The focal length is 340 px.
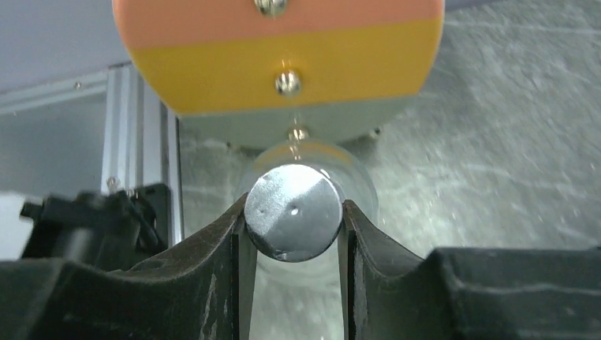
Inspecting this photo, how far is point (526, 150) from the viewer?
0.359 metres

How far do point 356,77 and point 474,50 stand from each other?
0.251 m

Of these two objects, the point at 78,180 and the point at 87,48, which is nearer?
the point at 78,180

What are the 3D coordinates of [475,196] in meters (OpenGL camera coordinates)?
(0.180, -0.028, -0.344)

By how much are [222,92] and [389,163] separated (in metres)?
0.193

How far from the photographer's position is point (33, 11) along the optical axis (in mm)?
384

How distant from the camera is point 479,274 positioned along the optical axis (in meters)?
0.032

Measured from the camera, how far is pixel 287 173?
11.8 centimetres

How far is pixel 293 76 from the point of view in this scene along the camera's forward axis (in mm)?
254

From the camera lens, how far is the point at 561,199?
13.07 inches

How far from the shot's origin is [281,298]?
32.3 centimetres

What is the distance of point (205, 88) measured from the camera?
274 mm

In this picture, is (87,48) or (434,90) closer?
(434,90)

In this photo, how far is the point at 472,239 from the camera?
326 mm

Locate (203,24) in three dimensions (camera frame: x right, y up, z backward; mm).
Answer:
(-62, 93, -219)

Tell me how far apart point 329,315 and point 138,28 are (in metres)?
0.275

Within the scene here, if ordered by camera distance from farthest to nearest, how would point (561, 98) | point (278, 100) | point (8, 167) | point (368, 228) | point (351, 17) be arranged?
point (8, 167) → point (561, 98) → point (278, 100) → point (351, 17) → point (368, 228)

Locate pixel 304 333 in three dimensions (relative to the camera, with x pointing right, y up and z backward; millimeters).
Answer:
(4, -146, -309)

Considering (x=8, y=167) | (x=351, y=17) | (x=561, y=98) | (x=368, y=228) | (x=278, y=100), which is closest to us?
(x=368, y=228)

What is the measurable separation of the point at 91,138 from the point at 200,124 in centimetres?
19.4

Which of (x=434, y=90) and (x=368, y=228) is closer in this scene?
(x=368, y=228)

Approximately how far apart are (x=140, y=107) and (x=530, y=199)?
1.506ft

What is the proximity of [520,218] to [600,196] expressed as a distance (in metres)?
0.087
